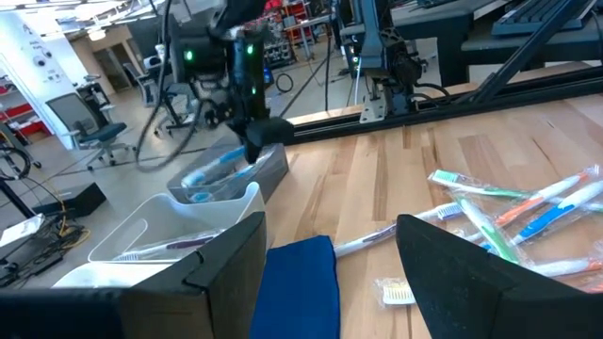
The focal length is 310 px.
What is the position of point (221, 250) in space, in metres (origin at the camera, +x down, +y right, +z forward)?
(0.019, -0.020, 0.075)

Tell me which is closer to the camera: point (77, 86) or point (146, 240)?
point (146, 240)

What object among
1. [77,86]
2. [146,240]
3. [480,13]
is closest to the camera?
[146,240]

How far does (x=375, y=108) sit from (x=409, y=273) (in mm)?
567

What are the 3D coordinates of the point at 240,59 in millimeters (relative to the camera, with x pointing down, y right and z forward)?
(-155, -88, 420)

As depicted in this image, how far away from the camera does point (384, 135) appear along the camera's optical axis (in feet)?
1.94

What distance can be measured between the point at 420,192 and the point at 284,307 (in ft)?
0.76

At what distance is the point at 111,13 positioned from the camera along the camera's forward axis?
4.52 meters

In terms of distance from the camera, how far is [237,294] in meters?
0.08

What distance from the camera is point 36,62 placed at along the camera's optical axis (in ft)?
13.65

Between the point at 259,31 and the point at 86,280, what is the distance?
37.5cm

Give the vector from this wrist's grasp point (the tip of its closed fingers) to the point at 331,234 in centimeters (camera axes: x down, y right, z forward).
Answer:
(6.1, 2.5, 28.4)

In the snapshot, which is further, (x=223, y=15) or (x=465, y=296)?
(x=223, y=15)

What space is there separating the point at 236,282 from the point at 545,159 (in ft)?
1.52

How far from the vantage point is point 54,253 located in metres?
2.39

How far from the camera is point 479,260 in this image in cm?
7.0

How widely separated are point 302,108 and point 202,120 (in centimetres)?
314.6

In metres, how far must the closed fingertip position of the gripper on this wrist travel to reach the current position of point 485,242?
0.26

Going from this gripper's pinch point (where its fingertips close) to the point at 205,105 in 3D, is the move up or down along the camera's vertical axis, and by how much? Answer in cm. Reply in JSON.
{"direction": "up", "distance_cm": 11.4}

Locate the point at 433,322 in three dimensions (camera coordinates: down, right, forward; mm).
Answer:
(41, 35, 82)

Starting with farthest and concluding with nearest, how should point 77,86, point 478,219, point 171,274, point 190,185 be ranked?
point 77,86
point 190,185
point 478,219
point 171,274

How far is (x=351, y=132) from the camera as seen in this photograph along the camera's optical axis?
25.01 inches

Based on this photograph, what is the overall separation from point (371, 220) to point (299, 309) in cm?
14.7

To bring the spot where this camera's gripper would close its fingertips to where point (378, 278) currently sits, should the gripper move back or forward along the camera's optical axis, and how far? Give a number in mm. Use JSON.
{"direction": "forward", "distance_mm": 204}

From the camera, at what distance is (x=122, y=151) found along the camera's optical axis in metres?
4.06

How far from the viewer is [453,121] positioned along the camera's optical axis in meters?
0.56
